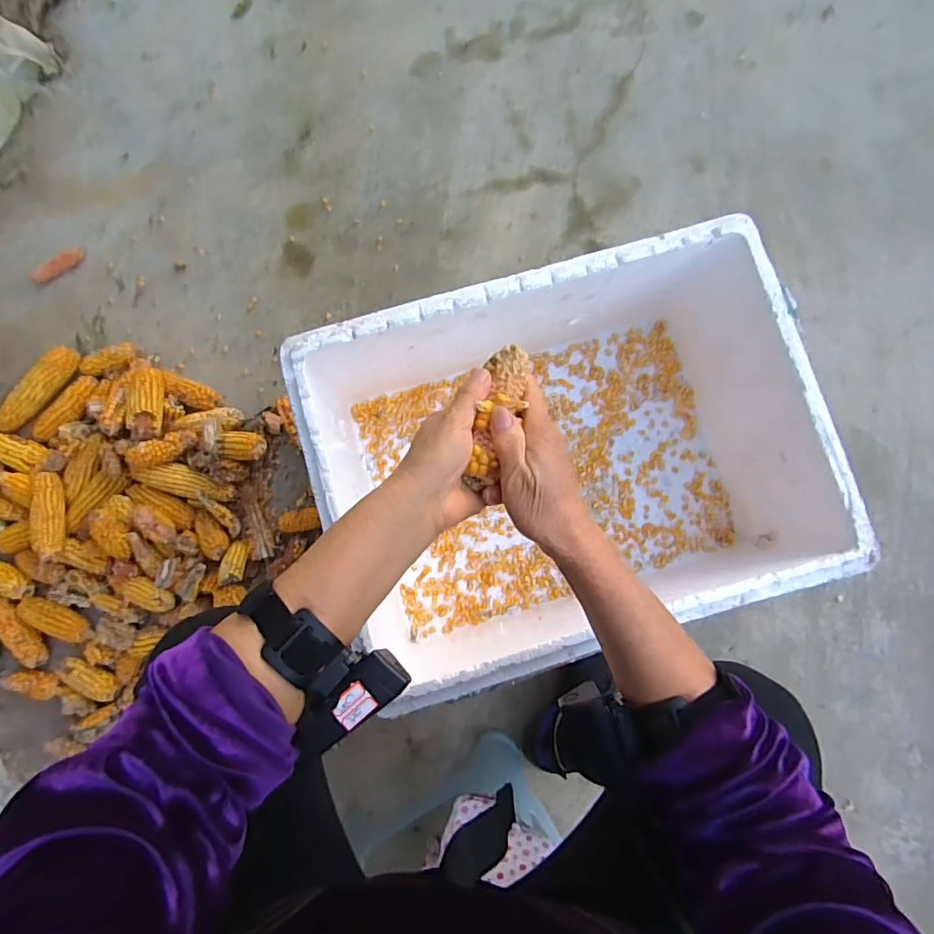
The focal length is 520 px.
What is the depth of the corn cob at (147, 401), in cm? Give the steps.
Edges: (145, 363), (144, 439)
True span ≈ 12.0 cm
Span in pixels = √((145 - 144)² + (439 - 363)²) = 76 px
Depth = focal length · true span / span in pixels = 520 · 12.0 / 76 = 82.1 cm
